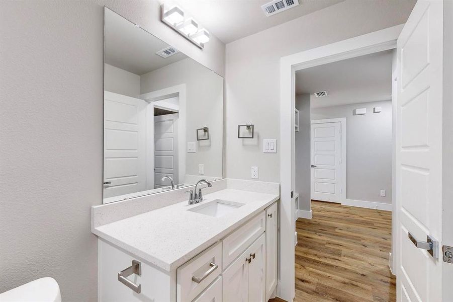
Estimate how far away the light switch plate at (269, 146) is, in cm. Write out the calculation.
Edge pixels: (263, 146), (277, 146)
Physical size ≈ 13.0 cm
Apparent size = 277 - 263 = 14 px
Focal length ≈ 200 px
Depth = focal length × physical size / apparent size = 200 × 13.0 / 14 = 185.7 cm
